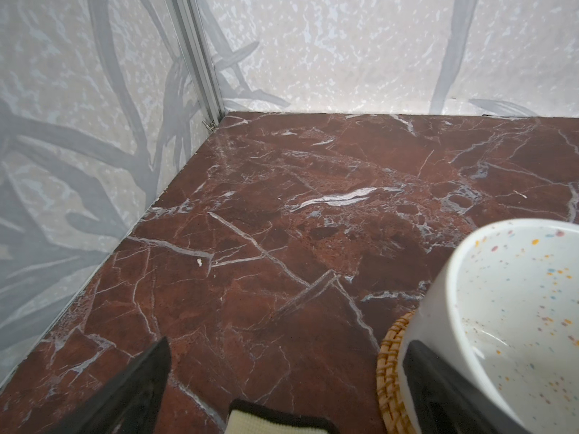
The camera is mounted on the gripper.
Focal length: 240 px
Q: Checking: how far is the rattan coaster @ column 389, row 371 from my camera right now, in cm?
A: I'd estimate 14.6 cm.
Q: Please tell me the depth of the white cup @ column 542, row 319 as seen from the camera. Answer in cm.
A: Depth: 12.1 cm.
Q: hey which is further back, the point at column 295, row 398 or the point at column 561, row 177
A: That's the point at column 561, row 177.
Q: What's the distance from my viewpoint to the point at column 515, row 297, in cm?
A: 12.3 cm or so.
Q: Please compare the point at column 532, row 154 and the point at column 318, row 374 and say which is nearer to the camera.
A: The point at column 318, row 374 is closer to the camera.
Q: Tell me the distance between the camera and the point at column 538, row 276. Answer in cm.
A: I'd say 11.2 cm.
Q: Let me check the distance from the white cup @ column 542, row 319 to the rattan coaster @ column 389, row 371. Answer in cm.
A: Best guess: 8.0 cm.
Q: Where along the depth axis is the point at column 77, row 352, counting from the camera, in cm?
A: That's 18.7 cm.
